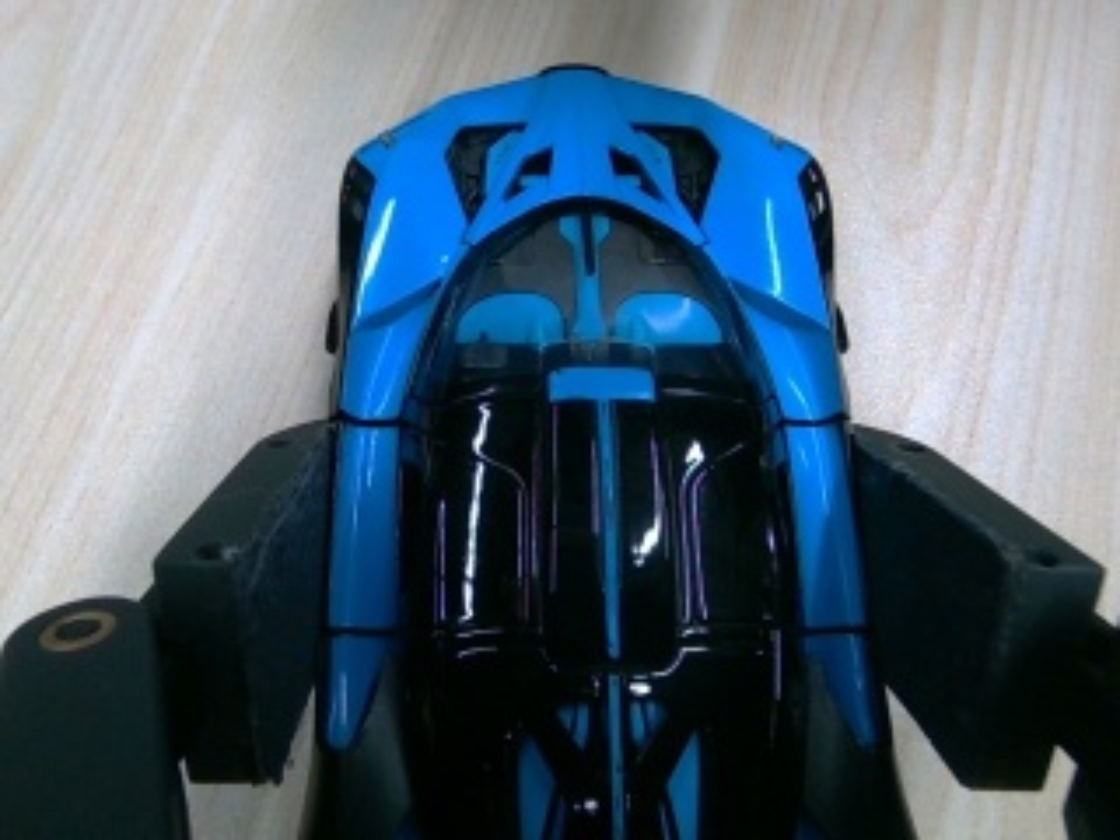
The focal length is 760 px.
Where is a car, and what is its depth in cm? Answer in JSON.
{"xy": [596, 621], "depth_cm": 7.3}
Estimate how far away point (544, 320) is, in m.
0.085
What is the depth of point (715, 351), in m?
0.084
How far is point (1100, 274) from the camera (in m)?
0.123
